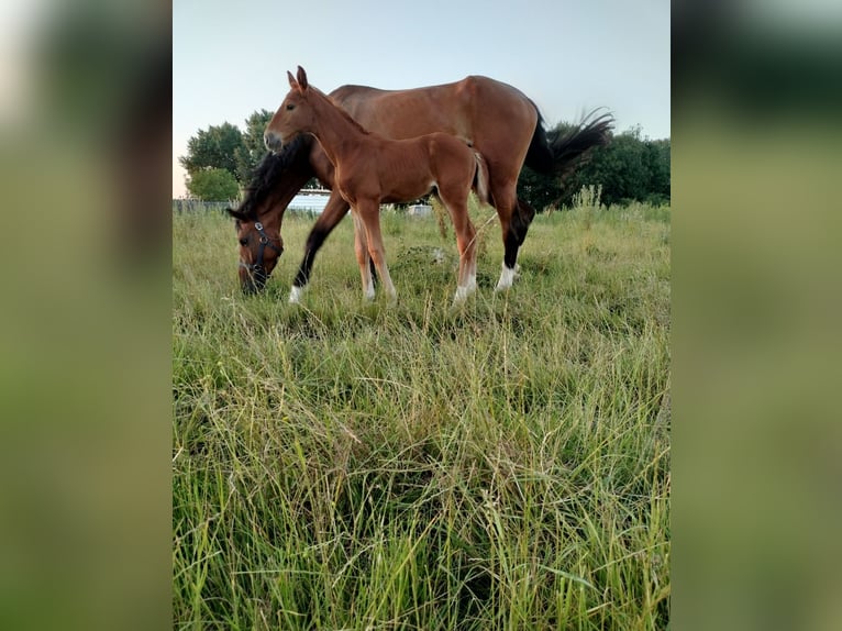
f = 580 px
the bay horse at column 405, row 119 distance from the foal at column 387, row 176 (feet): 1.8
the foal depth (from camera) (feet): 12.2
